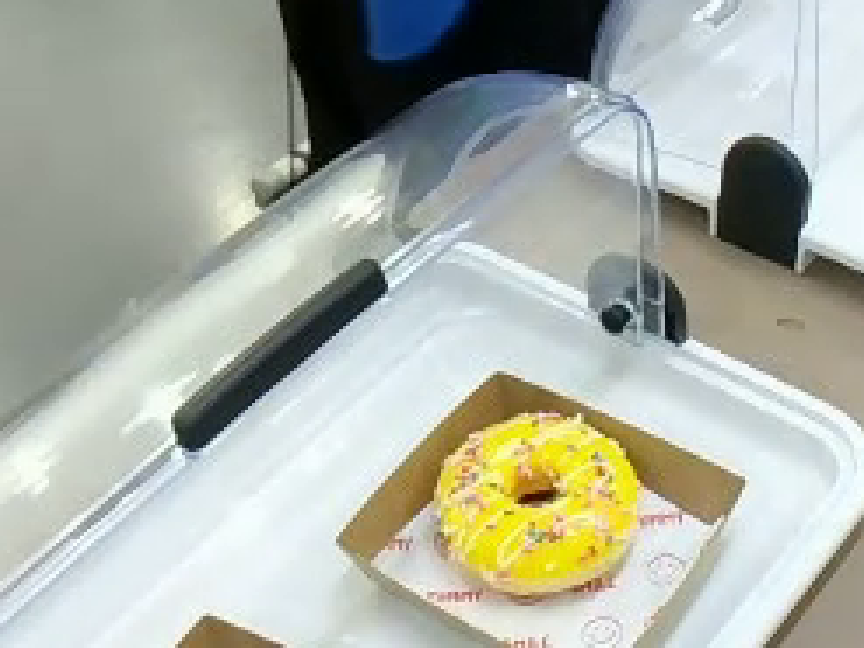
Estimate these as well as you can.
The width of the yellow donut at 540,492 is 9.2 cm.
